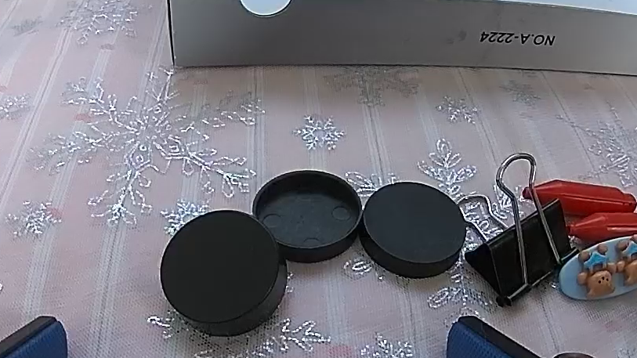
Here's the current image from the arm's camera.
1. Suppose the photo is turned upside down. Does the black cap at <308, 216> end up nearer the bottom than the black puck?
yes
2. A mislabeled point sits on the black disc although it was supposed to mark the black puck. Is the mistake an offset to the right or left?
right
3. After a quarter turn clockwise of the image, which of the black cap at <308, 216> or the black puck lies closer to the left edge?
the black puck
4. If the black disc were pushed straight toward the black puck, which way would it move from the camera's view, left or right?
left
